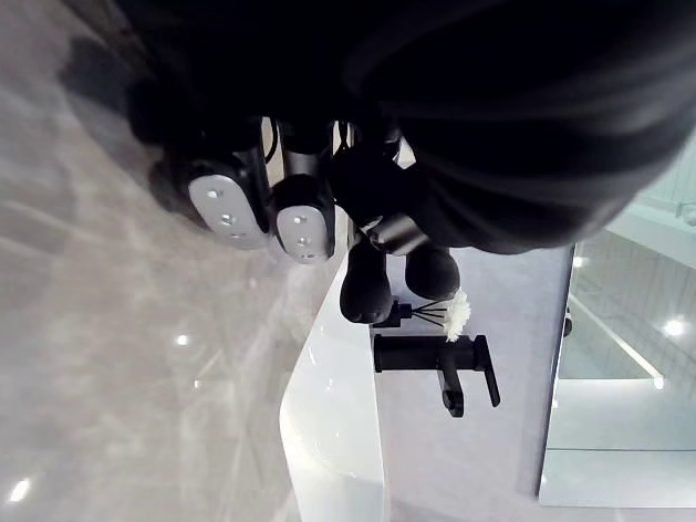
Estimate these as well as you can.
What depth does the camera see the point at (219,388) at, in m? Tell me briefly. Looking through the camera, the point at (219,388) is about 0.138 m away.
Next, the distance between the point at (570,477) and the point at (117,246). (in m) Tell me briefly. Measured point to point, the point at (570,477) and the point at (117,246) are 0.986 m apart.
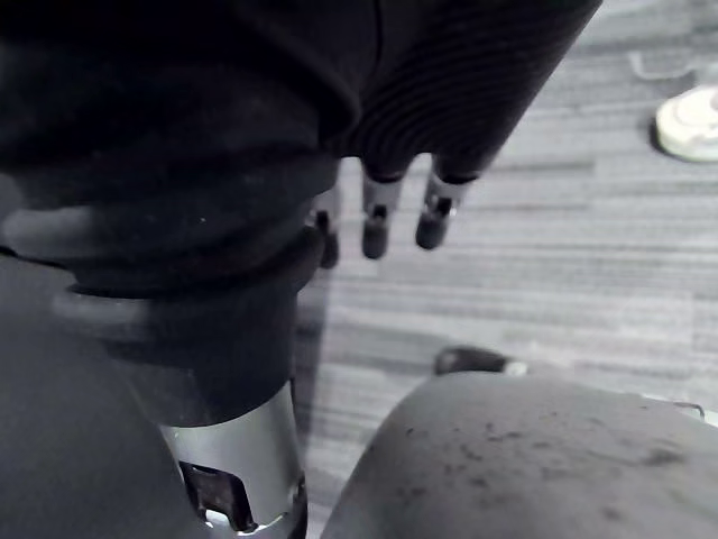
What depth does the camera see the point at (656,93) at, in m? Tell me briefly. Looking through the camera, the point at (656,93) is about 0.498 m away.
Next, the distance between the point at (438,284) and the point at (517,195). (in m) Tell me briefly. Measured point to point, the point at (438,284) and the point at (517,195) are 0.188 m apart.
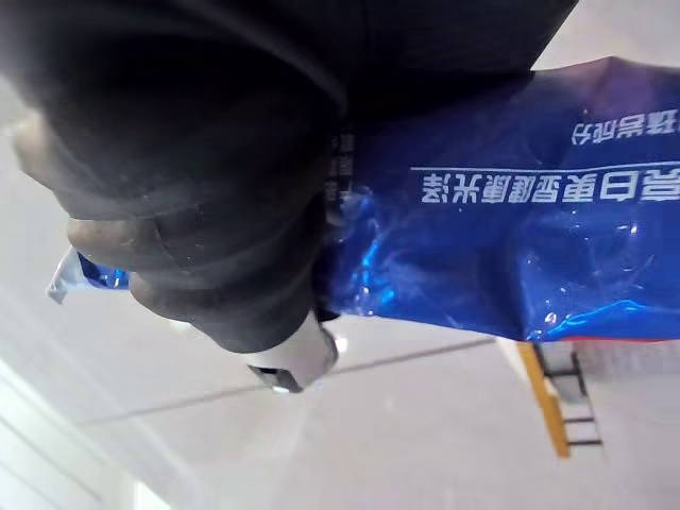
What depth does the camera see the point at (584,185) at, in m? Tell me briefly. Looking through the camera, the point at (584,185) is about 0.073 m away.
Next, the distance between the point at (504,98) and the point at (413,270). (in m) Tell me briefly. Measured point to point, the point at (504,98) and the point at (413,270) are 0.049 m apart.
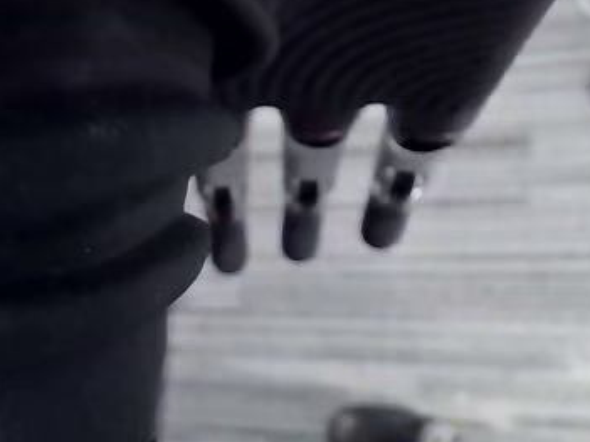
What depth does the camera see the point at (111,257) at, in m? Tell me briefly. Looking through the camera, the point at (111,257) is about 0.060 m away.
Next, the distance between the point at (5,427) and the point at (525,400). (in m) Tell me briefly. Measured point to point, the point at (5,427) and the point at (525,400) are 0.552 m apart.
